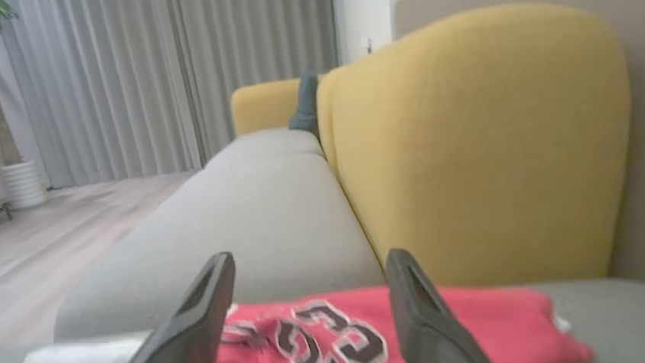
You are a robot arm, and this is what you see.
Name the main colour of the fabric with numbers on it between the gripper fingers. Red
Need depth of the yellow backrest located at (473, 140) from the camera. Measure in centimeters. Around 48 centimetres.
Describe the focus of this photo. The photo is soft and slightly blurry overall.
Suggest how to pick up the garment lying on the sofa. Pinch a fold and lift gently
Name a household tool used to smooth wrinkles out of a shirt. An iron
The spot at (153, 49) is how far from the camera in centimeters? Around 354 centimetres.
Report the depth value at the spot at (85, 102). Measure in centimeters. Around 358 centimetres.
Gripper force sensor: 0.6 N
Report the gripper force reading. 0.6 N
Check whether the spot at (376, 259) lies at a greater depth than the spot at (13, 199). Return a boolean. False
